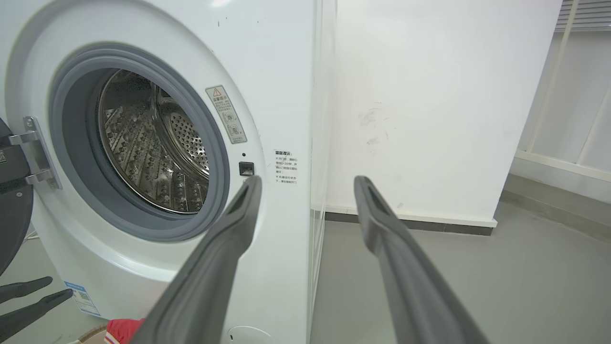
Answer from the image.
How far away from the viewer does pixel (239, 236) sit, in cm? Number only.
8.3
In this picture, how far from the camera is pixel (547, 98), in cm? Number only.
111.6
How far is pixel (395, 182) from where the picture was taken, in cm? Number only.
94.0
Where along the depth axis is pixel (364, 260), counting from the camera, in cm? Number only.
83.4
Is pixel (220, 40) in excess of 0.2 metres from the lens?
Yes.
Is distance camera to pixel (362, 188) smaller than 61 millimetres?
No.
